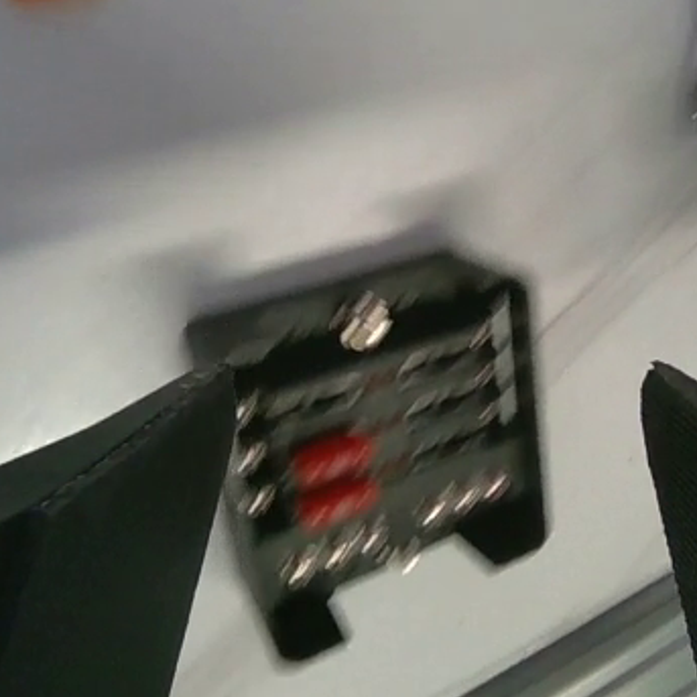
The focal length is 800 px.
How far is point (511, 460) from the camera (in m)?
0.228
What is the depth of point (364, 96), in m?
0.208
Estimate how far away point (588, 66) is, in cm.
24.0
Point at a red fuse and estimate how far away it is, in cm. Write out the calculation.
Pixel: (330, 507)
Edge pixels: (299, 517), (377, 487)
Apparent size = sqrt((377 - 299)**2 + (517 - 487)**2) = 84 px
Real size ~ 2.1 cm
Distance = focal length * real size / apparent size = 800 * 2.1 / 84 = 20.0 cm
